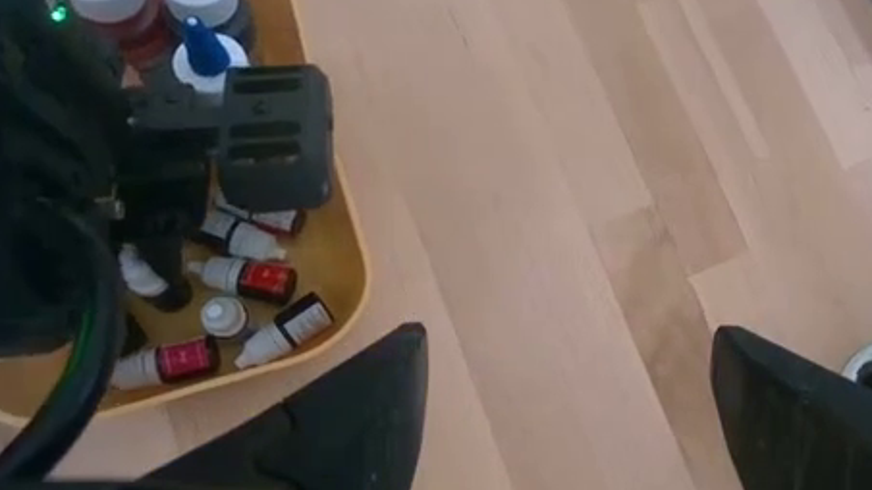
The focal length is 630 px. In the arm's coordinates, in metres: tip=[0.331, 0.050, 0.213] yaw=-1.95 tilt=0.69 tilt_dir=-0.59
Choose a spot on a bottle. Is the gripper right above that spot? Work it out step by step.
Bottle: pixel (303, 317)
Going straight down, the gripper lands at: (466, 426)
Offset right in the picture ~ -0.081 m
Offset up in the picture ~ 0.049 m
Picture right, in the arm's axes = (cos(yaw), sin(yaw)) = (cos(-1.95), sin(-1.95)) = (-0.370, -0.929)
Picture up, in the arm's axes = (-sin(yaw), cos(yaw)) = (0.929, -0.370)
Move = offset right * picture right + offset up * picture up = -0.081 * (-0.370, -0.929) + 0.049 * (0.929, -0.370) = (0.075, 0.057) m
Target = tip + move = (0.331, 0.050) + (0.075, 0.057) = (0.406, 0.107) m
Length of the move = sqrt(0.075**2 + 0.057**2) = 0.094 m
Lined up (within 0.02 m)? 0.094 >= 0.02, so no
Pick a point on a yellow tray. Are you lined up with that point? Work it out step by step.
Yellow tray: pixel (8, 384)
Going straight down, the gripper lands at: (466, 426)
Offset right in the picture ~ -0.175 m
Offset up in the picture ~ 0.010 m
Picture right, in the arm's axes = (cos(yaw), sin(yaw)) = (cos(-1.95), sin(-1.95)) = (-0.370, -0.929)
Picture up, in the arm's axes = (-sin(yaw), cos(yaw)) = (0.929, -0.370)
Move = offset right * picture right + offset up * picture up = -0.175 * (-0.370, -0.929) + 0.010 * (0.929, -0.370) = (0.074, 0.159) m
Target = tip + move = (0.331, 0.050) + (0.074, 0.159) = (0.405, 0.209) m
Length of the move = sqrt(0.074**2 + 0.159**2) = 0.175 m
Lined up (within 0.02 m)? 0.175 >= 0.02, so no
